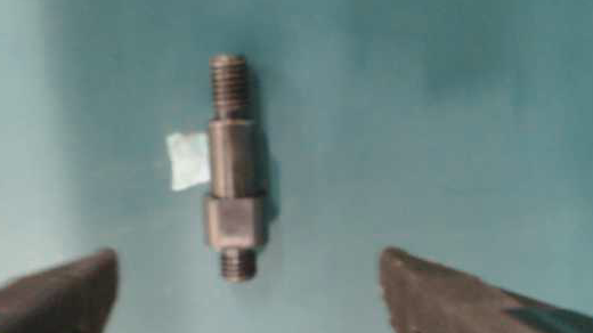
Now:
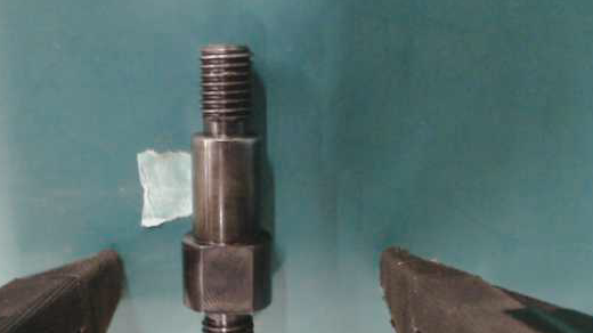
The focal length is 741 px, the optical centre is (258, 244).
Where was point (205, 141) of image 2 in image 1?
[216, 125]
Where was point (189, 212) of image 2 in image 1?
[207, 177]
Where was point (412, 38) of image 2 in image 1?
[364, 43]
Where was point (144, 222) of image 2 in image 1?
[173, 186]
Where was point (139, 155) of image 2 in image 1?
[168, 138]
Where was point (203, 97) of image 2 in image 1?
[213, 93]
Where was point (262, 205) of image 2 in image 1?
[260, 171]
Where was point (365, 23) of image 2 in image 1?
[329, 34]
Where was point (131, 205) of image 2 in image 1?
[163, 174]
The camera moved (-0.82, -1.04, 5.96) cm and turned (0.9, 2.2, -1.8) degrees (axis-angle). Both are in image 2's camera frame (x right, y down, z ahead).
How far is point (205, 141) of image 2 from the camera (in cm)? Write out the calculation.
Same point in image 1: (216, 125)
Lens distortion: small
Corrected for the turn = (216, 125) rotated by (-0.9, -2.2, 1.8) degrees = (191, 135)
Disparity in x = 191 - 205 = -14 px
Pixels from centre = 191 - 258 = -67 px
Depth = (focal length × move right - pixels from centre × move ahead) / disparity = (741 × (-0.82) - (-67) × 5.96) / (-14) = (-607.62 - (-399.32)) / (-14) = -208.3 / (-14) = 14.9 cm
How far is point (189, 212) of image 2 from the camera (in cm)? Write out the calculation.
Same point in image 1: (207, 177)
Lens distortion: small
Corrected for the turn = (207, 177) rotated by (-0.9, -2.2, 1.8) degrees = (180, 186)
Disparity in y = 186 - 212 = -26 px
Pixels from centre = 186 - 244 = -58 px
Depth = (focal length × move down - pixels from centre × move ahead) / disparity = (741 × (-1.04) - (-58) × 5.96) / (-26) = (-770.64 - (-345.68)) / (-26) = -424.96 / (-26) = 16.3 cm
